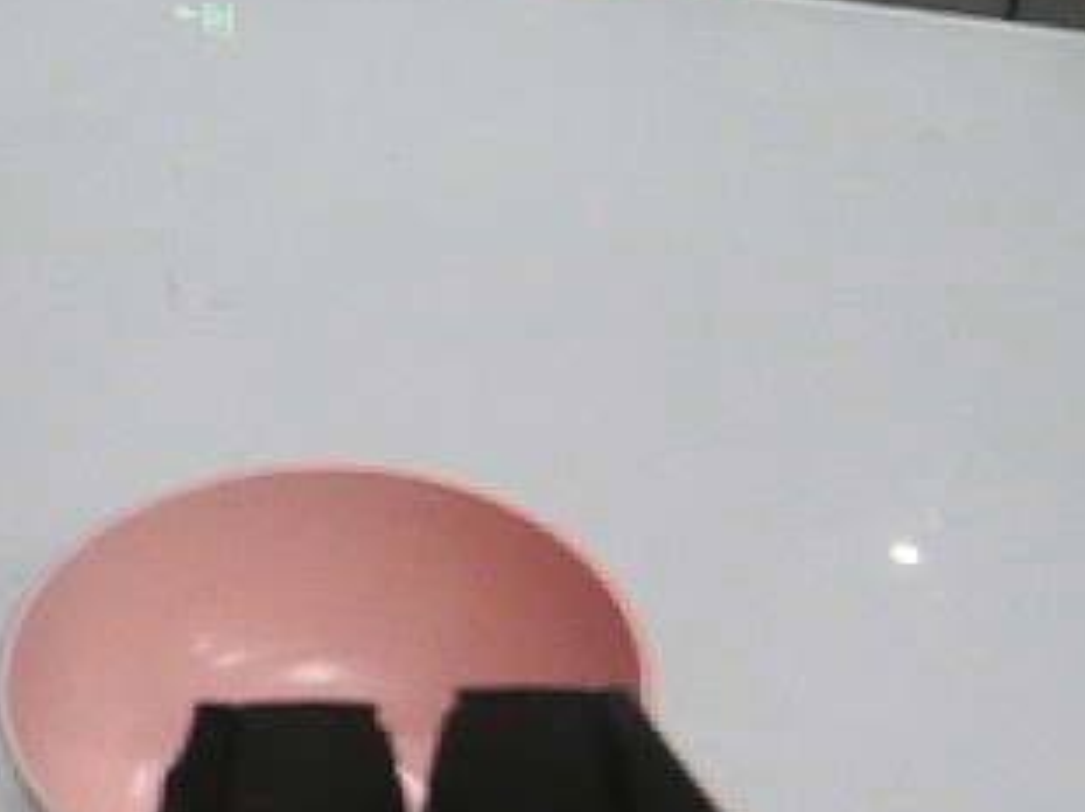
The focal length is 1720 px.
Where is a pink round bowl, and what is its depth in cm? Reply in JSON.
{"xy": [365, 586], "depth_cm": 41.5}
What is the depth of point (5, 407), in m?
0.534
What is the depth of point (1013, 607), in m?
0.469
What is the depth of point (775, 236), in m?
0.649
